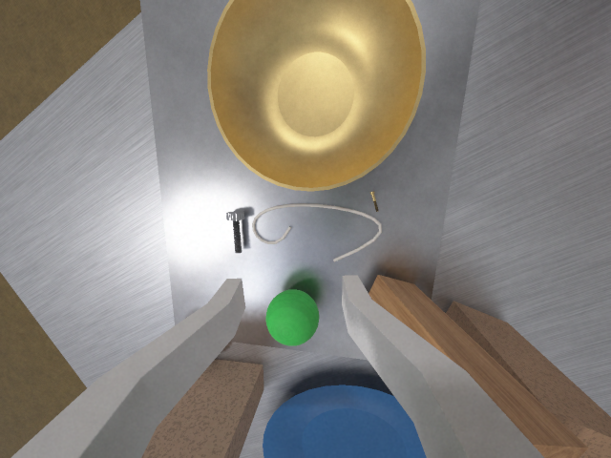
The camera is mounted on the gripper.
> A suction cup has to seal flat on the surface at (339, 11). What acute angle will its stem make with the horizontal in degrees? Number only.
51
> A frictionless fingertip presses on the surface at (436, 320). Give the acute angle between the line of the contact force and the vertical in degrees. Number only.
90
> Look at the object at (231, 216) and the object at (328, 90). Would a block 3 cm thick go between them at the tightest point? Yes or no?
yes
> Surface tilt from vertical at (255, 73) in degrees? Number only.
54
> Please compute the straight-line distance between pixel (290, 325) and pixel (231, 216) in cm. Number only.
13
